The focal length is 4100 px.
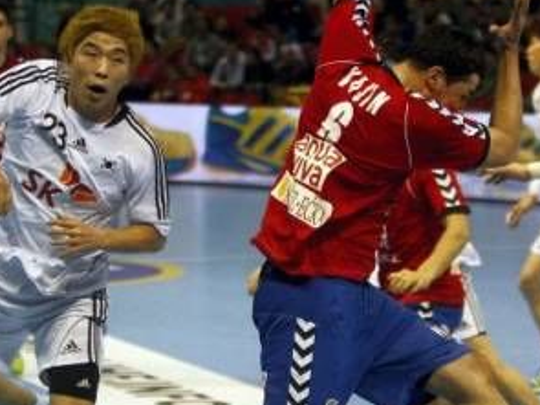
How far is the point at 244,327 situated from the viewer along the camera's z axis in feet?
85.3

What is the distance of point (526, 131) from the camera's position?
141 feet

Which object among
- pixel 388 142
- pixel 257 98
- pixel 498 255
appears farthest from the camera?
pixel 257 98

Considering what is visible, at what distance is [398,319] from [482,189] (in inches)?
1262

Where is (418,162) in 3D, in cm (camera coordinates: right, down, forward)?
(45, -12, 1242)

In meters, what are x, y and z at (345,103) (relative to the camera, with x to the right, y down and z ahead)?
(0.23, -0.30, 12.42)

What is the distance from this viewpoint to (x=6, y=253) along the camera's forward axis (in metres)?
14.4

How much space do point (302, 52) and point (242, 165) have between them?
4544mm

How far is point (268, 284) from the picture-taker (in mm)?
12550

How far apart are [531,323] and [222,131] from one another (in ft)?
77.0

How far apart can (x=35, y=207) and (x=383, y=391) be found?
1.83 metres

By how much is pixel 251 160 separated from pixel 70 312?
114 ft

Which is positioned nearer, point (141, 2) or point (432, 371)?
point (432, 371)

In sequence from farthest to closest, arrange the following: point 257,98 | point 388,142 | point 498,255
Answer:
point 257,98 → point 498,255 → point 388,142

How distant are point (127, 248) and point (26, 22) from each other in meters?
51.7

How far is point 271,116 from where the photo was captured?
48.1 metres

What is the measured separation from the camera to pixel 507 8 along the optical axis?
162 ft

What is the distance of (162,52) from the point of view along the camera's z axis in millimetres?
56902

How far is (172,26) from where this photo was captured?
58163 millimetres

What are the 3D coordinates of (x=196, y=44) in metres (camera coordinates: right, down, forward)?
(-0.99, -2.13, 55.58)

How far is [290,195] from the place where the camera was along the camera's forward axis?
1255 centimetres

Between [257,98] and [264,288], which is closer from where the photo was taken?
[264,288]

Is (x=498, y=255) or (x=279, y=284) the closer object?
(x=279, y=284)
